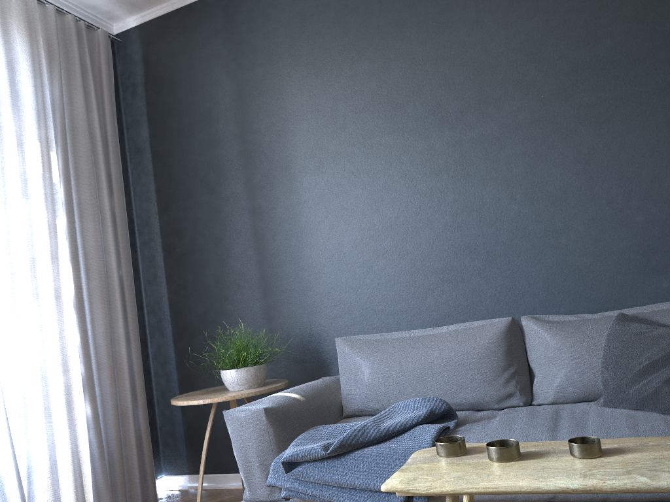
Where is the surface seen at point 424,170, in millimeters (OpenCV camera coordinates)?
(463, -460, 2983)

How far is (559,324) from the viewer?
2.40 meters

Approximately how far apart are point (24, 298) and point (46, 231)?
0.40 metres

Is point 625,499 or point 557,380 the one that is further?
point 557,380

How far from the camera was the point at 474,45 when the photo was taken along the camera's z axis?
290 cm

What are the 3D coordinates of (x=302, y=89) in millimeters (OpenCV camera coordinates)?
(-183, -967, 3277)

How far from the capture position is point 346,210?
3148 mm

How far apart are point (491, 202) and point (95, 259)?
2.08 meters

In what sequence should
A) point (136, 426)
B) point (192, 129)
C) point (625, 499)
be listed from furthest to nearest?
point (192, 129)
point (136, 426)
point (625, 499)

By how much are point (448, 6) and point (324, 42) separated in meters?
0.70

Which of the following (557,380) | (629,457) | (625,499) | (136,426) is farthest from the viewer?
(136,426)

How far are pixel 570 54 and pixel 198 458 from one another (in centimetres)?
299

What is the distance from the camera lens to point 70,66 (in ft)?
10.5

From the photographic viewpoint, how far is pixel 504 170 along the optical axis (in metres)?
2.83

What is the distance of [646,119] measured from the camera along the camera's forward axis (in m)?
2.59

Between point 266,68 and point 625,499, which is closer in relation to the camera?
point 625,499

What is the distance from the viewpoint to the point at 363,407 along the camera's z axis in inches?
105

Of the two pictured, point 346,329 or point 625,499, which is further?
point 346,329

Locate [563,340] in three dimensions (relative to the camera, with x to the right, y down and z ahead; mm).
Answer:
(920, 326, 2342)

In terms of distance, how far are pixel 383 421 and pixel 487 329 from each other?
2.09 feet

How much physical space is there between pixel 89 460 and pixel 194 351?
87cm

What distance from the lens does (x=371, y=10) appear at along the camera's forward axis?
3126mm

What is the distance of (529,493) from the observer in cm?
114
